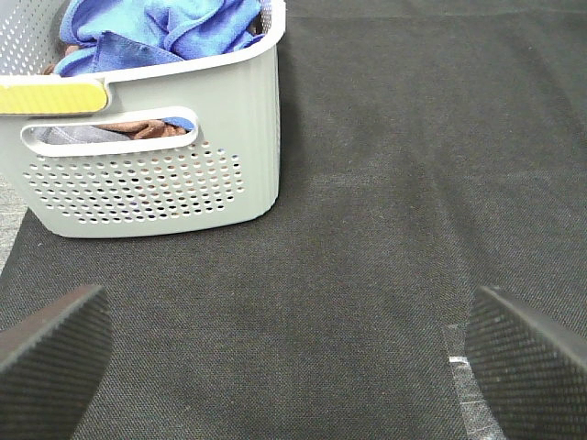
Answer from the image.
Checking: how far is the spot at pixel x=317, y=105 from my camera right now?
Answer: 56.2cm.
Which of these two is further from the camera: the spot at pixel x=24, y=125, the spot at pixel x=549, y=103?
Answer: The spot at pixel x=549, y=103.
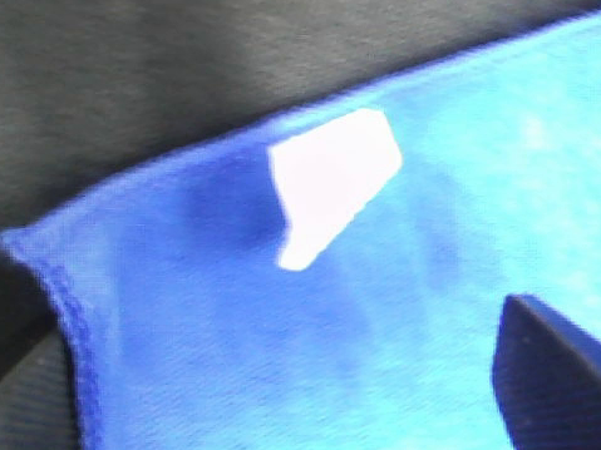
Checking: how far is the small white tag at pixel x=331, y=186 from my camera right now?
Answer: 13.5cm.
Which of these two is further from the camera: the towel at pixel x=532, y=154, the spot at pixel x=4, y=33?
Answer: The towel at pixel x=532, y=154.
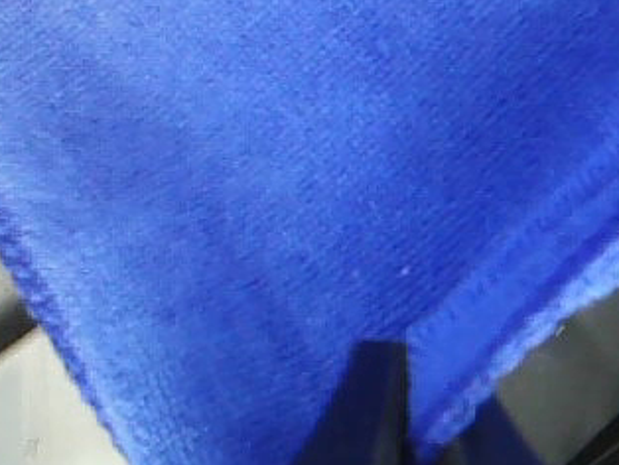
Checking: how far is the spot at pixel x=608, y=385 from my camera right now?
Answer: 37.7cm.
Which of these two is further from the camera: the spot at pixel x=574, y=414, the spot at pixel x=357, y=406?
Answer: The spot at pixel x=574, y=414.
